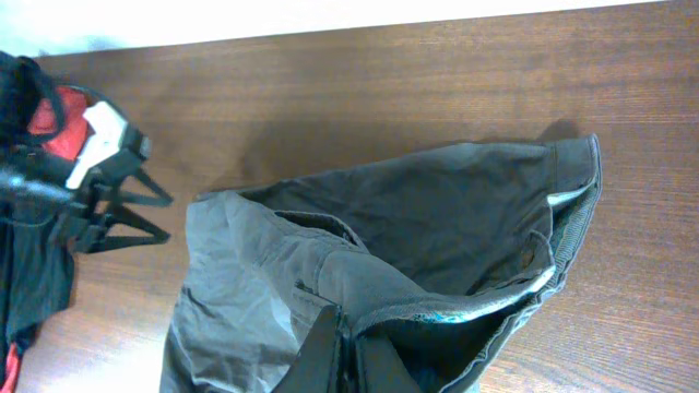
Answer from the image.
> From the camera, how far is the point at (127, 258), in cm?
around 55.0 centimetres
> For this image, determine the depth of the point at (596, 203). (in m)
around 0.369 metres
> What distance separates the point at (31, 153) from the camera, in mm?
around 336 millimetres
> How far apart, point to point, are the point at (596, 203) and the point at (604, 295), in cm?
around 9.3 centimetres
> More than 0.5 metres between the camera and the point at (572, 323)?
no
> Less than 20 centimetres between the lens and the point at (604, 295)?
no
